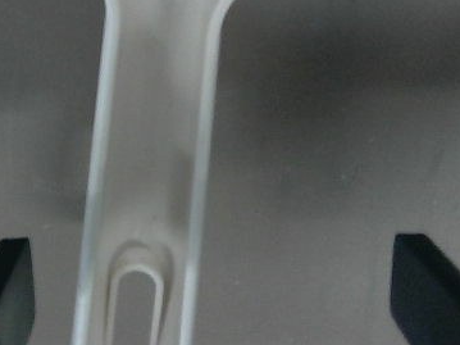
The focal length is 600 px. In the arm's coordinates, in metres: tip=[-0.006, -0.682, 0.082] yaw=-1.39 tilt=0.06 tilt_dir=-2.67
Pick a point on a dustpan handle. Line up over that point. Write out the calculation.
Dustpan handle: at (139, 216)
Where the gripper would land: (208, 223)
Gap right in the picture ≈ -0.019 m
Gap up in the picture ≈ 0.005 m
Picture right, in the arm's axes = (cos(yaw), sin(yaw)) = (cos(-1.39), sin(-1.39)) = (0.180, -0.984)
Picture up, in the arm's axes = (-sin(yaw), cos(yaw)) = (0.984, 0.180)
Move = gap right × picture right + gap up × picture up = -0.019 × (0.180, -0.984) + 0.005 × (0.984, 0.180) = (0.002, 0.020) m
Goal = tip + move = (-0.006, -0.682) + (0.002, 0.020) = (-0.004, -0.662) m
Distance to move = √(0.002² + 0.020²) = 0.02010 m
Lined up before the move (within 0.02 m)? 0.02010 ≥ 0.02, so no
